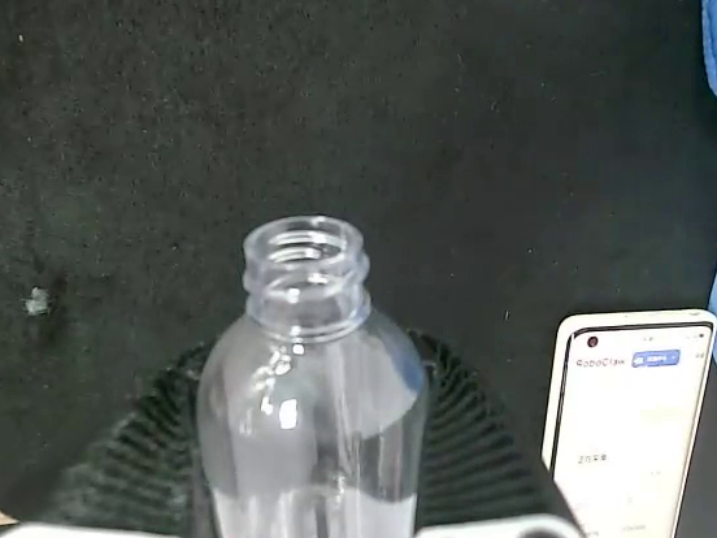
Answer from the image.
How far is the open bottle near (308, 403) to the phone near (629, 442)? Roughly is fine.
Close to 9 inches.
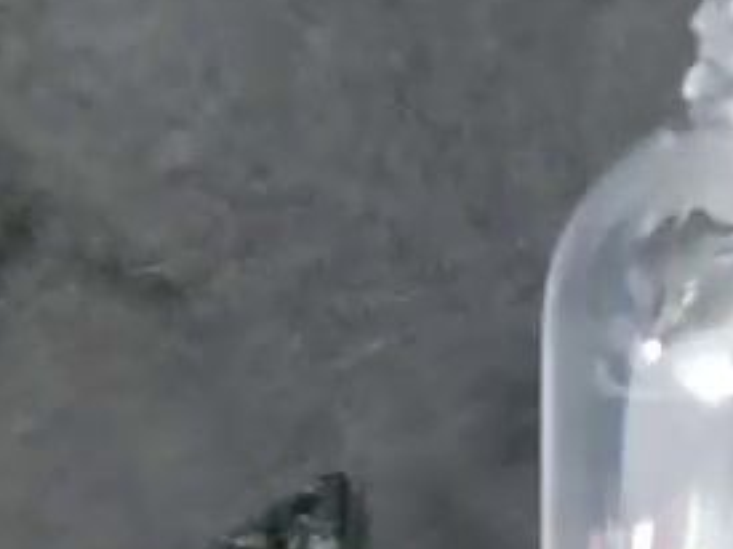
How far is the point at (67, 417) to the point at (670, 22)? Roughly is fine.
Close to 3 inches.
